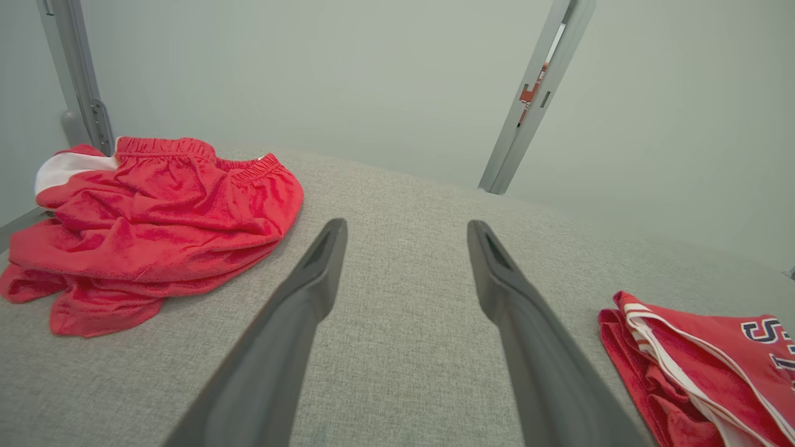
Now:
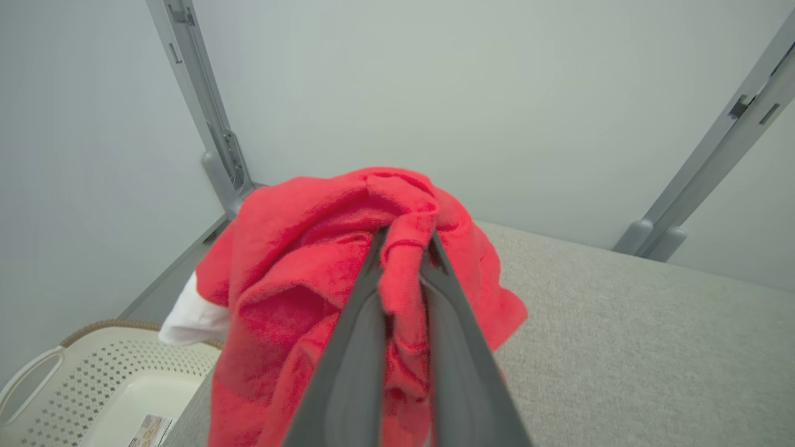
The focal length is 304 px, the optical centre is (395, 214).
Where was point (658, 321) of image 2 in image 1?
[439, 195]
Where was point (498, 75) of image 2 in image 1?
[353, 59]
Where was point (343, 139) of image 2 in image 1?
[221, 112]
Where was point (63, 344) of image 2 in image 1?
out of view
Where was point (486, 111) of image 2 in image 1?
[346, 89]
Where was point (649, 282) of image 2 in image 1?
[442, 181]
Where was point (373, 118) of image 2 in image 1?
[250, 92]
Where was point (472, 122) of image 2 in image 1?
[337, 99]
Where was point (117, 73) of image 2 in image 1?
out of view
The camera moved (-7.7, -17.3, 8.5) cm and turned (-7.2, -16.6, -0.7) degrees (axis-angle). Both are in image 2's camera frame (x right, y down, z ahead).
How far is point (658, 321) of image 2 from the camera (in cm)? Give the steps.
In image 1: (439, 195)
Lens distortion: too large to triangulate
Depth ≈ 27.5 cm
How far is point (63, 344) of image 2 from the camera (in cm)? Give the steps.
In image 1: out of view, so can't triangulate
Depth ≈ 44.0 cm
